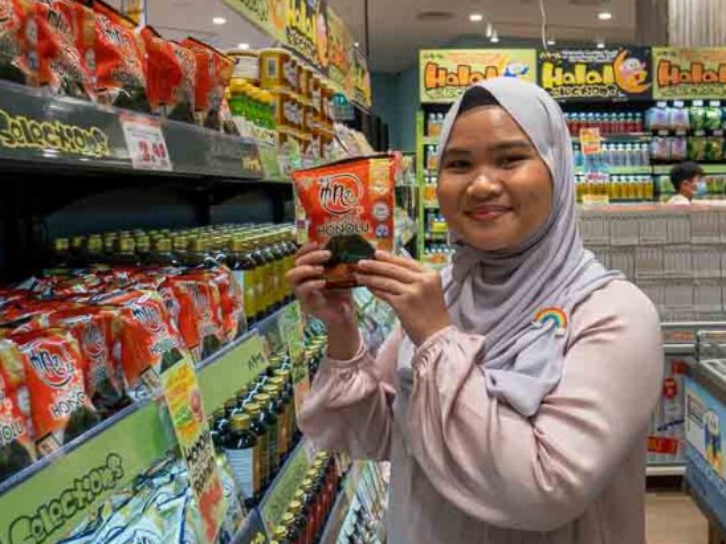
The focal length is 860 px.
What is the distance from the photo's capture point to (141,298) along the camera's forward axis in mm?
1540

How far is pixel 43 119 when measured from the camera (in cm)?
108

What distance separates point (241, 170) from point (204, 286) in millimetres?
289

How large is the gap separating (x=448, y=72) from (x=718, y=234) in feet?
17.4

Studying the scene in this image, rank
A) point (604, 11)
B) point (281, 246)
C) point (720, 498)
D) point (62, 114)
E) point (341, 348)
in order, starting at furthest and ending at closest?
point (604, 11) > point (720, 498) > point (281, 246) > point (341, 348) > point (62, 114)

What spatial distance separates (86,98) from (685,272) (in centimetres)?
371

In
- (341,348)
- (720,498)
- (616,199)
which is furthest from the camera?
(616,199)

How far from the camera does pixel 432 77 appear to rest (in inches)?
361

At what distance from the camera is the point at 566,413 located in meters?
1.17

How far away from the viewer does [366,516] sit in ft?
11.3

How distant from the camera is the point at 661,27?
9.29 meters

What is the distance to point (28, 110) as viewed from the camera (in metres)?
1.05

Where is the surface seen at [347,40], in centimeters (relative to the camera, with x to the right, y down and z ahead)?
(-10, -164, 606)

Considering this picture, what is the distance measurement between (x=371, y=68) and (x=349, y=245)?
20.6 meters

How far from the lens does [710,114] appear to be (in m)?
8.66

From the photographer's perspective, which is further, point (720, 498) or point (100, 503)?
point (720, 498)

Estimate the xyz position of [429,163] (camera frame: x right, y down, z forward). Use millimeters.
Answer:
(695, -1120, 8821)

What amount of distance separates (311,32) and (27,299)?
3.22m

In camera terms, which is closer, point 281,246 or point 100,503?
point 100,503

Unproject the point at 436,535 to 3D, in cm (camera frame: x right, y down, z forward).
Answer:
(12, 41, 136)

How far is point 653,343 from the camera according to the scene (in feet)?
4.12

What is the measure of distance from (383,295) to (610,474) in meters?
0.41
